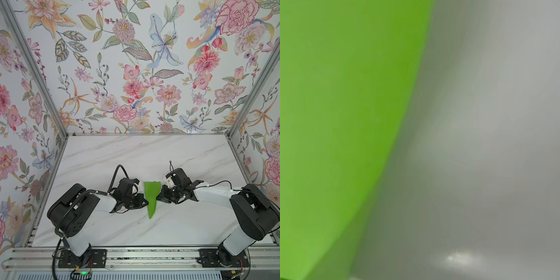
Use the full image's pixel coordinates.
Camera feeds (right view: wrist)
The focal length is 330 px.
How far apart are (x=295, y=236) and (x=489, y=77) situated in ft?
0.241

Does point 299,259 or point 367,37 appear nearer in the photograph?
point 367,37

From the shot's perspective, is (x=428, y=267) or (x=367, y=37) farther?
(x=428, y=267)

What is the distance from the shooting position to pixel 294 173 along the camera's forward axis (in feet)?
0.306

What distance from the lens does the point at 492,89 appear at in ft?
0.256

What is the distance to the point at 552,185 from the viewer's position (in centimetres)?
7.9

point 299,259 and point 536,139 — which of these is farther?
point 299,259

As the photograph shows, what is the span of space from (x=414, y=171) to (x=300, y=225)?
43mm

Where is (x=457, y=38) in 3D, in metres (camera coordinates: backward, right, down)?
(-0.078, 0.006, -0.019)

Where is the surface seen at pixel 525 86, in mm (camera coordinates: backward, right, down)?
(-76, 18, -9)

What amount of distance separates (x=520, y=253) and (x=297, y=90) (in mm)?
63

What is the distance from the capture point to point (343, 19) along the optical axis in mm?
74

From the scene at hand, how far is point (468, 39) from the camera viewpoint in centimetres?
7.7

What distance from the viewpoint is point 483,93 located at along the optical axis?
0.259 feet

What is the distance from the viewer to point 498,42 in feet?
0.249

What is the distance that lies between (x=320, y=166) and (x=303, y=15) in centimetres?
3.8

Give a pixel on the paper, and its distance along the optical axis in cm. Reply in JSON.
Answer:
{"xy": [296, 96], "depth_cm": 8.2}

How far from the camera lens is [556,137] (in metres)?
0.077
